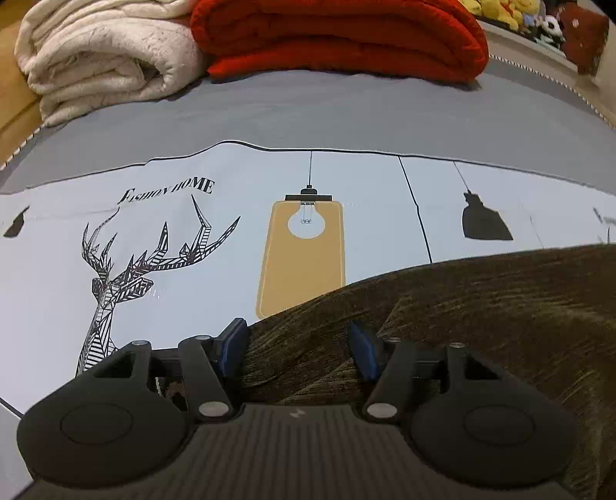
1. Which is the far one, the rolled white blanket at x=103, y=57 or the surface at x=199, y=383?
The rolled white blanket at x=103, y=57
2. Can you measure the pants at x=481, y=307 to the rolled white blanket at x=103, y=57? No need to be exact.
747 millimetres
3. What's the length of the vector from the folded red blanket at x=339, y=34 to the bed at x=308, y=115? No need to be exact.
220 millimetres
